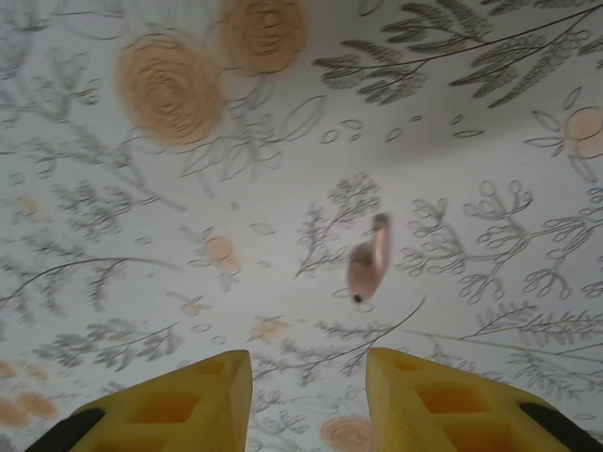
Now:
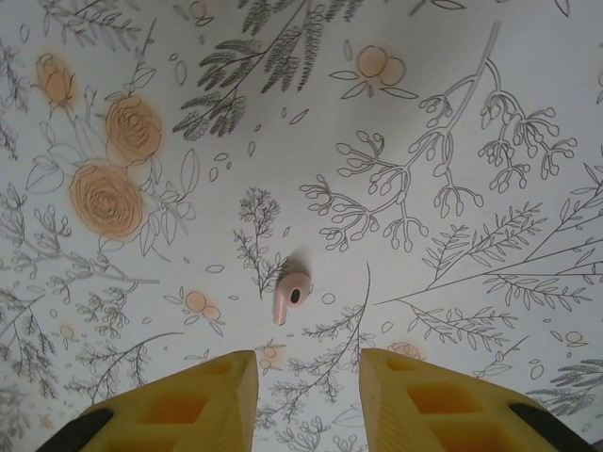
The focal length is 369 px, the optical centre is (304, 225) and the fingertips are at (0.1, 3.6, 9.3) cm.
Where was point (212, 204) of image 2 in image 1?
[306, 166]
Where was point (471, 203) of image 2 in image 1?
[557, 292]
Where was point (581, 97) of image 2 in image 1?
out of view
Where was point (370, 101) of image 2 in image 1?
[549, 160]
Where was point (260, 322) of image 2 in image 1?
[278, 297]
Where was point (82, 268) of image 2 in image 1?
[87, 150]
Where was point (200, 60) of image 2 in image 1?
[406, 2]
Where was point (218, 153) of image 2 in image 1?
[351, 117]
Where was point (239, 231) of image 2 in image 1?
[318, 207]
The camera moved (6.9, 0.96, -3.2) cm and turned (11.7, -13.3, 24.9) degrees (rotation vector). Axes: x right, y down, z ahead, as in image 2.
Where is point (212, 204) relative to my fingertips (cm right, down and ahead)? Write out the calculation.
Same point in image 1: (306, 166)
Lens distortion: small
Corrected for the turn = (306, 166) rotated by (-11.7, 13.3, -24.9) degrees = (381, 225)
Disparity in x = 381 - 212 = 169 px
Pixels from centre = 381 - 304 = 77 px
Depth = (focal length * move right - pixels from centre * move ahead) / disparity = (369 * 6.9 - 77 * (-3.2)) / 169 = (2546.1 - (-246.4)) / 169 = 2792.5 / 169 = 16.5 cm
Right of the camera = (x - centre x) * depth / focal length = (212 - 304) * 16.5 / 369 = -4.1 cm
Down from the camera = (y - centre y) * depth / focal length = (204 - 225) * 16.5 / 369 = -0.9 cm
From the fingertips = (right, down, depth) - fingertips = (-4.1, -0.9, 16.5) - (0.1, 3.6, 9.3) = (-4.2, -4.5, 7.2) cm
Between the fingers? no
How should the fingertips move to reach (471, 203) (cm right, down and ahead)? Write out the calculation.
Same point in image 1: (557, 292)
Lens distortion: small
Corrected for the turn = (557, 292) rotated by (-11.7, 13.3, -24.9) degrees = (745, 228)
Disparity in x = 745 - 471 = 274 px
Pixels from centre = 745 - 304 = 441 px
Depth = (focal length * move right - pixels from centre * move ahead) / disparity = (369 * 6.9 - 441 * (-3.2)) / 274 = (2546.1 - (-1411.2)) / 274 = 3957.3 / 274 = 14.4 cm
Right of the camera = (x - centre x) * depth / focal length = (471 - 304) * 14.4 / 369 = 6.5 cm
Down from the camera = (y - centre y) * depth / focal length = (203 - 225) * 14.4 / 369 = -0.9 cm
From the fingertips = (right, down, depth) - fingertips = (6.5, -0.9, 14.4) - (0.1, 3.6, 9.3) = (6.4, -4.5, 5.1) cm
Between the fingers? no
